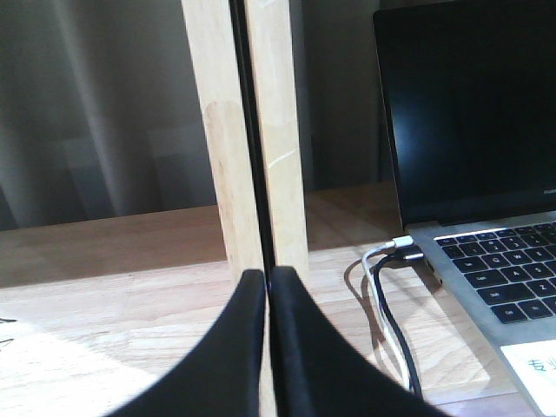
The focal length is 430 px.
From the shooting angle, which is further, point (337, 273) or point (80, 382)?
point (337, 273)

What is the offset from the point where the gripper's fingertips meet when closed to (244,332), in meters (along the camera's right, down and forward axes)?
(-0.005, -0.002, -0.037)

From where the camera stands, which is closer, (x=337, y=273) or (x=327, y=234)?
(x=337, y=273)

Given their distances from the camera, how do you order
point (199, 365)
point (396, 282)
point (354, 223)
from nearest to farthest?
point (199, 365)
point (396, 282)
point (354, 223)

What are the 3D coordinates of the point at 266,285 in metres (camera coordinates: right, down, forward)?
(-0.001, 0.026, 0.115)

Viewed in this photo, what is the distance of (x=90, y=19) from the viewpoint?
517 mm

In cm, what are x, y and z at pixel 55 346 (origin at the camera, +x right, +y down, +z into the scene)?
(-17.0, 12.5, 34.6)

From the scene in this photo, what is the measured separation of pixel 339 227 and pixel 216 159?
0.938 ft

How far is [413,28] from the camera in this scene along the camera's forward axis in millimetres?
423

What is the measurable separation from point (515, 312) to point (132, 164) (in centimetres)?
47.5

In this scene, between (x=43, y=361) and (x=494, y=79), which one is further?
(x=494, y=79)

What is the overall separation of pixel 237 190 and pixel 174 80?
39.3 centimetres

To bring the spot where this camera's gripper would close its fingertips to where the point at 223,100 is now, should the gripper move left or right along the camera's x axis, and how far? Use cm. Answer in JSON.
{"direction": "left", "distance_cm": 2.0}

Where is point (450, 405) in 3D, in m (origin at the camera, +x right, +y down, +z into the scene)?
(0.118, 0.139, 0.281)

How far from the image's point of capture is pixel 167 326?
351 mm

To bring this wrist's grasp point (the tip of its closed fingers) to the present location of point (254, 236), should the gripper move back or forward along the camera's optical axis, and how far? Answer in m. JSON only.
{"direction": "forward", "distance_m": 0.098}

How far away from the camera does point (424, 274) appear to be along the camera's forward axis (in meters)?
0.378

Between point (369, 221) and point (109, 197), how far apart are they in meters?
0.359

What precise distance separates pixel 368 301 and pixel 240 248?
175 millimetres

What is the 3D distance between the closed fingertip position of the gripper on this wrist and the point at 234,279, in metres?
0.109

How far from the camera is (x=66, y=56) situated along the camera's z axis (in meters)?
0.532

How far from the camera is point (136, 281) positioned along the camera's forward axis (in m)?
0.414

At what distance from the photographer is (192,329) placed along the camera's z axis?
0.343m

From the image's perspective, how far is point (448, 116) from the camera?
42.5 centimetres

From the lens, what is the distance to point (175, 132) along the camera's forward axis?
582 millimetres

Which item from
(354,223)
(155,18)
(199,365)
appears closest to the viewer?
(199,365)

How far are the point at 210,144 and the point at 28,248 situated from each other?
40.3cm
